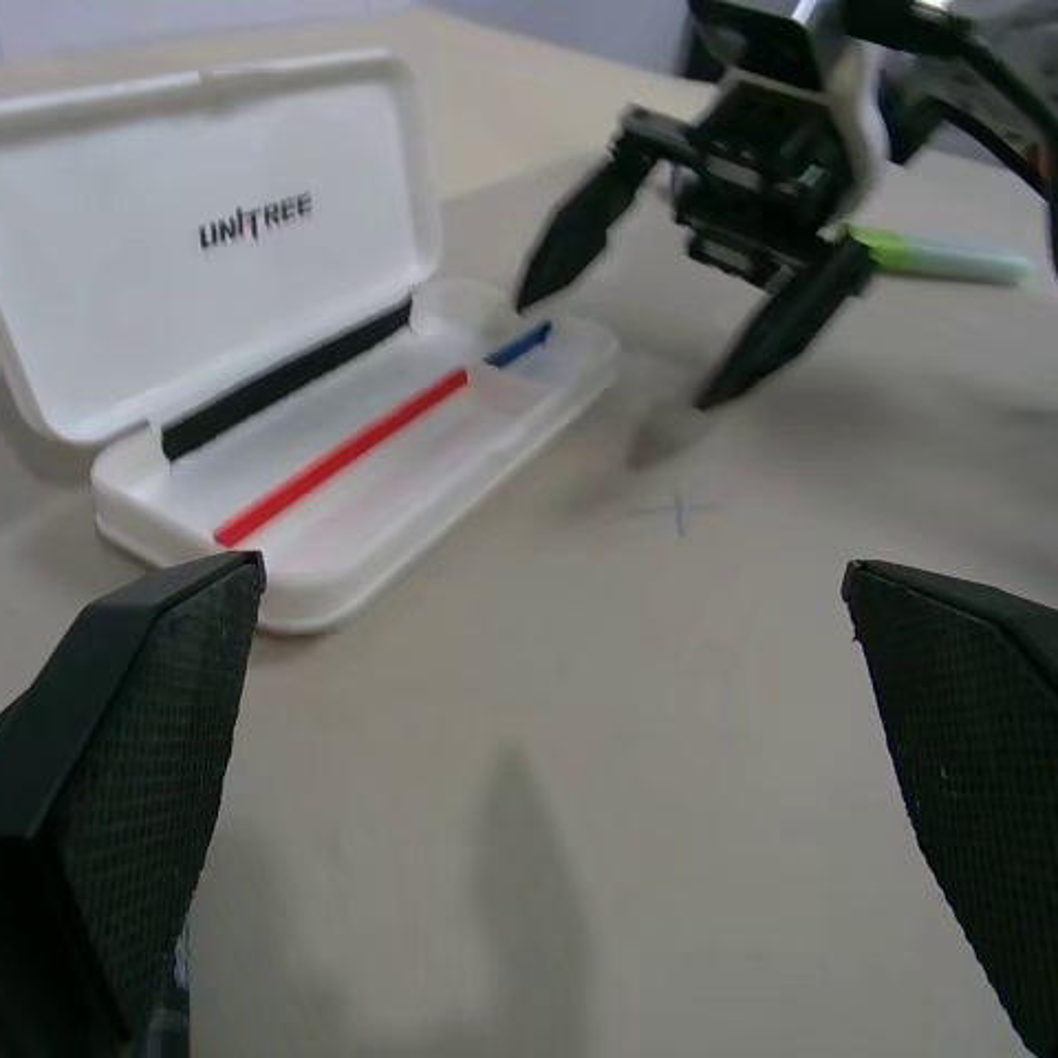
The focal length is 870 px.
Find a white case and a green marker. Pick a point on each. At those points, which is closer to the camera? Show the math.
White case: pixel (80, 199), depth: about 20.4 cm
Green marker: pixel (902, 254), depth: about 45.0 cm
Compare the depths: 20.4 < 45.0
Answer: white case
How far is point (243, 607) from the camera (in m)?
0.099
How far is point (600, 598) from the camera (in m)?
0.239
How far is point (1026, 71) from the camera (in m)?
0.293
